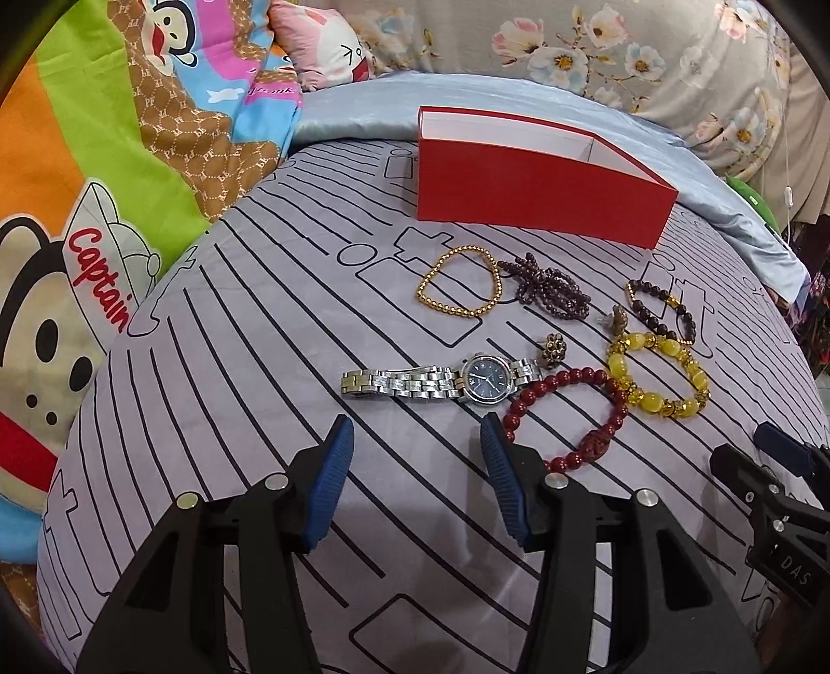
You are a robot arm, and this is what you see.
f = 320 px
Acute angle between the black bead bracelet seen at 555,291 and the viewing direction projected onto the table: 55 deg
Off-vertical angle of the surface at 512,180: 2 deg
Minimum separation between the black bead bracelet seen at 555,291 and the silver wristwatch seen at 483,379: 4.4 centimetres
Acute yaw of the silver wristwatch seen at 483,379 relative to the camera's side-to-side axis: 1 deg
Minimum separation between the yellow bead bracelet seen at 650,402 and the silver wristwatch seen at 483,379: 4.4 centimetres
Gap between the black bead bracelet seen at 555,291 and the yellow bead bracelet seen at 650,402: 2.4 centimetres
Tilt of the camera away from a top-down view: 39 deg
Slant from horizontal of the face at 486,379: 8 deg
